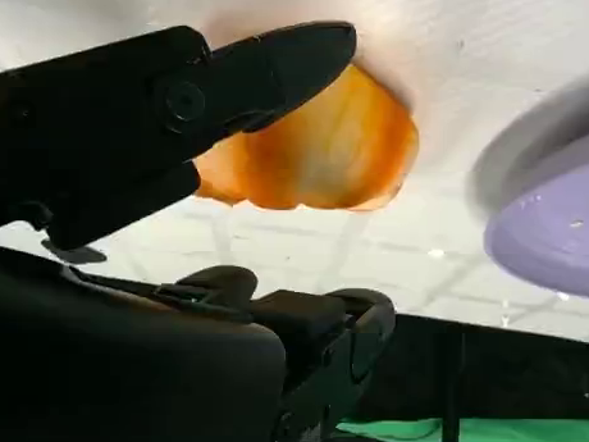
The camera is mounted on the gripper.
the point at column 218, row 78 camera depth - 83 millimeters
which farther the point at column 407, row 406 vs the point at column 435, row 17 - the point at column 407, row 406
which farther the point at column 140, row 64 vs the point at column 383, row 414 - the point at column 383, row 414
